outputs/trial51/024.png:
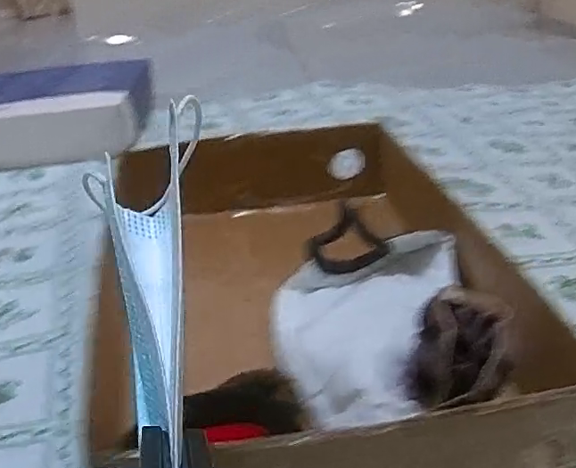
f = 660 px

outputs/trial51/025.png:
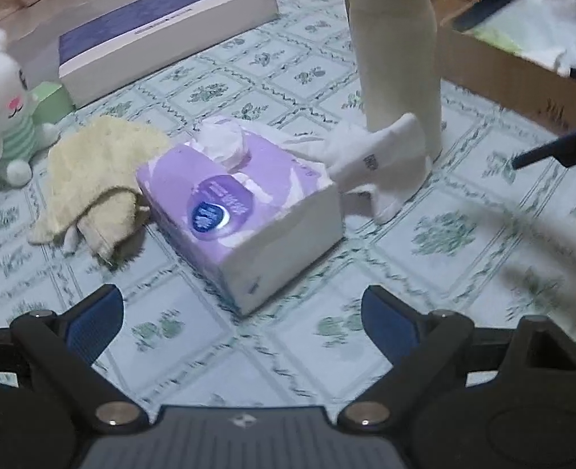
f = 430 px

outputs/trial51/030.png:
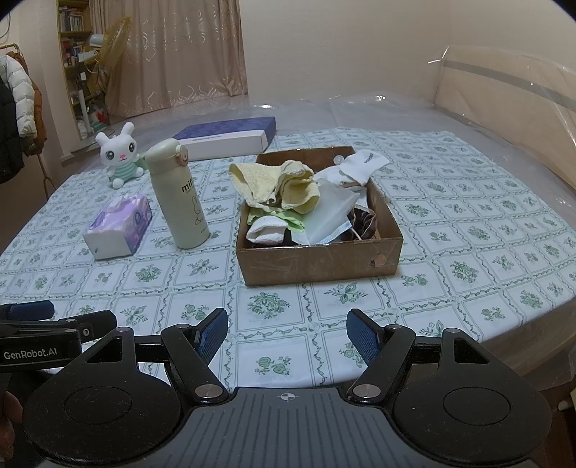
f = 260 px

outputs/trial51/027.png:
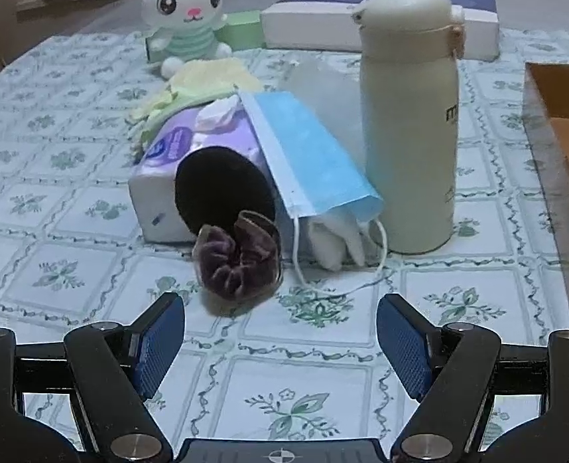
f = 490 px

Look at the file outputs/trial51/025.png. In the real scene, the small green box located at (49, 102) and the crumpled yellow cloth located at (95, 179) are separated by 11 inches, point to point.
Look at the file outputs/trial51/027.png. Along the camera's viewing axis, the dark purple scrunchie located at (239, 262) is 13 inches out.
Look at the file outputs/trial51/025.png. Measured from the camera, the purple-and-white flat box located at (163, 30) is 21 inches away.
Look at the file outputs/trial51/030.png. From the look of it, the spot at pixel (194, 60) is 68 inches from the camera.
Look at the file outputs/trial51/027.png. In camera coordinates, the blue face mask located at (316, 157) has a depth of 14 inches.
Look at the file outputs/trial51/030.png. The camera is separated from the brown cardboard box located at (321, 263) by 13 inches.
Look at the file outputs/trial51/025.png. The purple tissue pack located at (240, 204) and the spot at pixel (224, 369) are 4 inches apart.
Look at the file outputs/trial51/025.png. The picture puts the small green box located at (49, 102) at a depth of 21 inches.
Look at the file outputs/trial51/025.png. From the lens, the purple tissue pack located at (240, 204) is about 10 inches away.
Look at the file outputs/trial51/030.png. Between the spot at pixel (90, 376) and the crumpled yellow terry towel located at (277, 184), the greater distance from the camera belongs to the crumpled yellow terry towel located at (277, 184).
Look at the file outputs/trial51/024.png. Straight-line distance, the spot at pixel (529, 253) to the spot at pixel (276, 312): 8 inches.
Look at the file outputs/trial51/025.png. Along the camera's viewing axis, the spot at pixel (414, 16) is 10 inches out.
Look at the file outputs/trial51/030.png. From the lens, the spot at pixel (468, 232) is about 17 inches away.
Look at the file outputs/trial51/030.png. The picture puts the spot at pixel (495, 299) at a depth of 12 inches.
